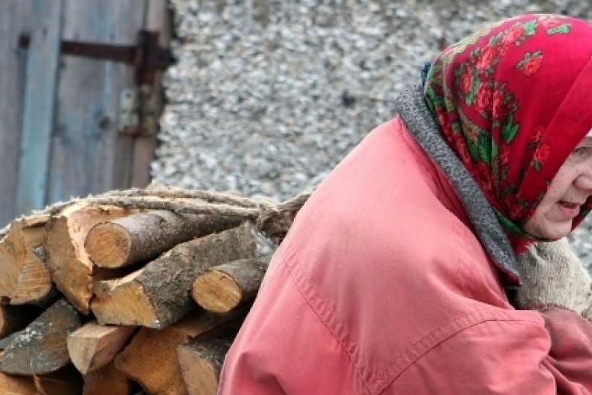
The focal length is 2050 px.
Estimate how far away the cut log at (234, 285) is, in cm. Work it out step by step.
Endpoints: (191, 293), (265, 272)
Physical size ≈ 17.0 cm
Size in the image = √((265 - 191)² + (293 - 272)²) = 77 px
Distance = focal length · physical size / size in the image = 2050 · 17.0 / 77 = 452.6 cm
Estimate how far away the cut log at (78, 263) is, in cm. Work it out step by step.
Endpoints: (121, 207), (78, 310)
Physical size ≈ 25.0 cm
Size in the image = √((121 - 78)² + (310 - 207)²) = 112 px
Distance = focal length · physical size / size in the image = 2050 · 25.0 / 112 = 457.6 cm
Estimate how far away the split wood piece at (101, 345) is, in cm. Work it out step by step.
Endpoints: (76, 368), (134, 327)
Physical size ≈ 15.7 cm
Size in the image = √((134 - 76)² + (368 - 327)²) = 71 px
Distance = focal length · physical size / size in the image = 2050 · 15.7 / 71 = 453.3 cm
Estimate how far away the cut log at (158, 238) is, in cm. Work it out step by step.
Endpoints: (93, 263), (233, 222)
Physical size ≈ 32.3 cm
Size in the image = √((233 - 93)² + (263 - 222)²) = 146 px
Distance = focal length · physical size / size in the image = 2050 · 32.3 / 146 = 453.5 cm
